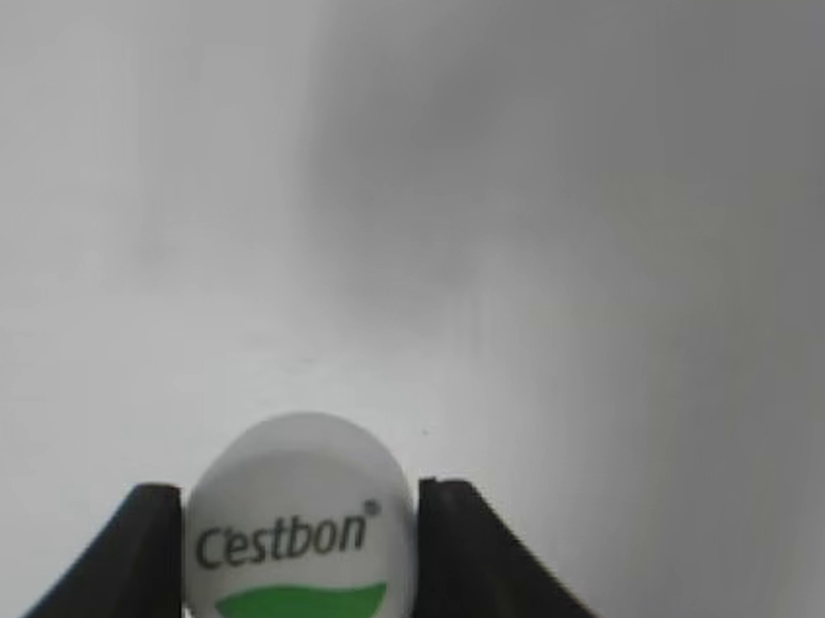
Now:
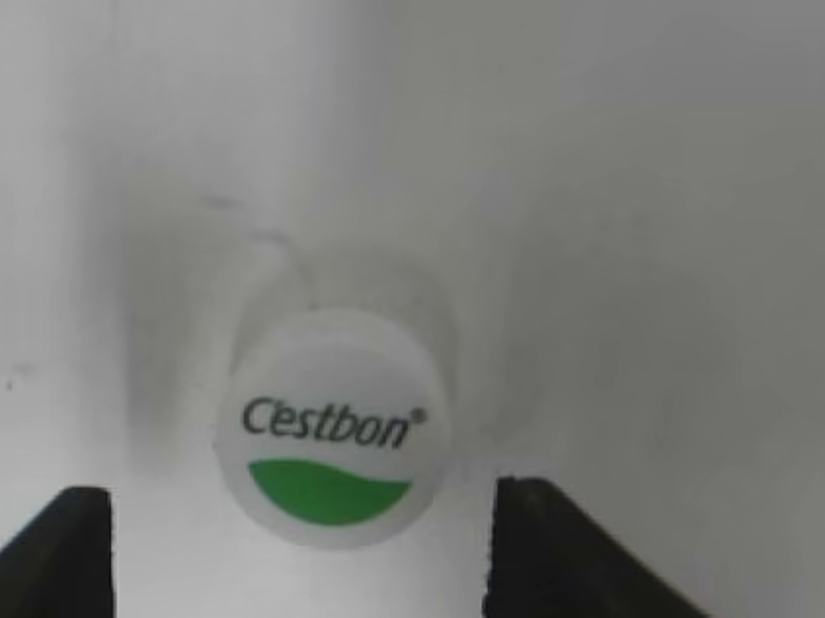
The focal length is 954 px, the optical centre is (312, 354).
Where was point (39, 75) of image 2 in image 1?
[290, 202]
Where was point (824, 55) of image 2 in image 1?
out of view
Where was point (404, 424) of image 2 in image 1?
moved
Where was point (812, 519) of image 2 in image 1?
[791, 573]
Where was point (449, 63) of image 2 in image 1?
[576, 230]
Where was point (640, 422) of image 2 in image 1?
[677, 489]
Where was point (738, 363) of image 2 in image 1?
[751, 457]
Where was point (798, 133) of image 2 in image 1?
[812, 307]
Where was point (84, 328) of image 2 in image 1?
[290, 374]
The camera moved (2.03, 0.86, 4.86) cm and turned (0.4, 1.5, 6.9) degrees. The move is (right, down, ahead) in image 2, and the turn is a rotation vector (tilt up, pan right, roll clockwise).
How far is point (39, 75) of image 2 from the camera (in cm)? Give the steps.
Same point in image 1: (290, 202)
Lens distortion: small
With the camera's turn undone = (290, 202) rotated by (-0.4, -1.5, -6.9) degrees = (247, 214)
Parallax in x = 247 − 39 = 208 px
Pixels from centre = 247 − 312 = -65 px
Depth = (focal length × move right − pixels from centre × move ahead) ÷ parallax = (954 × 2.03 − (-65) × 4.86) ÷ 208 = (1936.62 − (-315.9)) ÷ 208 = 2252.52 ÷ 208 = 10.8 cm
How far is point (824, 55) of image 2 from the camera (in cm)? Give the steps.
Same point in image 1: out of view, so can't triangulate
Depth by eye ≈ 10.1 cm
